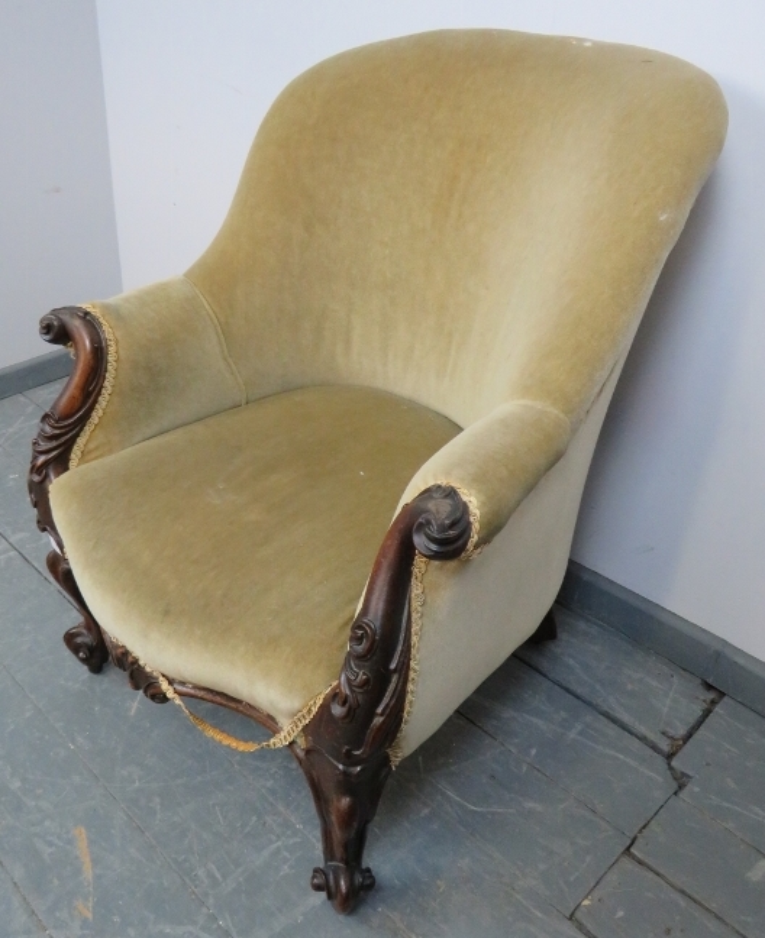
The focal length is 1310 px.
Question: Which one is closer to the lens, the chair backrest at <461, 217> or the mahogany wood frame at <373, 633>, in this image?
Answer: the mahogany wood frame

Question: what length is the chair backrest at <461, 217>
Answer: 66.3 cm

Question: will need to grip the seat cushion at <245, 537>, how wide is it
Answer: 45.5 cm

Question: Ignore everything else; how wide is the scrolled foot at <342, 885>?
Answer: 7.0 cm

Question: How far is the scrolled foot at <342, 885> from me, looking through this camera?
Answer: 149.0 cm

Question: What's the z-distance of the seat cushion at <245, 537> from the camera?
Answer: 147.3 cm

